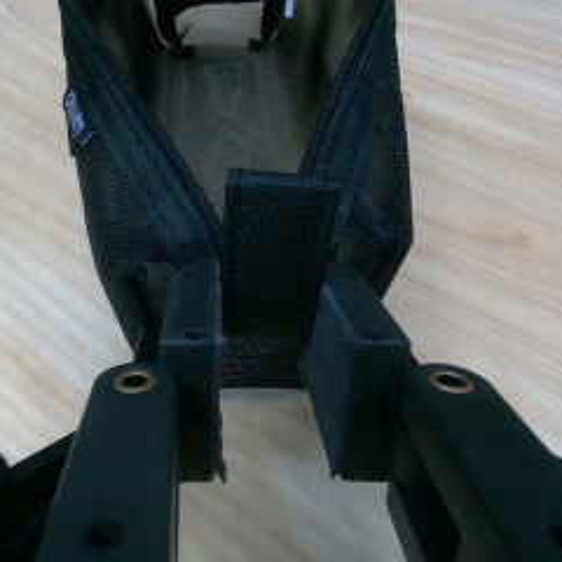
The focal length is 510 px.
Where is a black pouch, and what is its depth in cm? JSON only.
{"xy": [240, 139], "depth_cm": 21.9}
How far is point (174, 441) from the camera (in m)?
0.061
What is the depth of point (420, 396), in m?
0.069
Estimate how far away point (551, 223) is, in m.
0.188
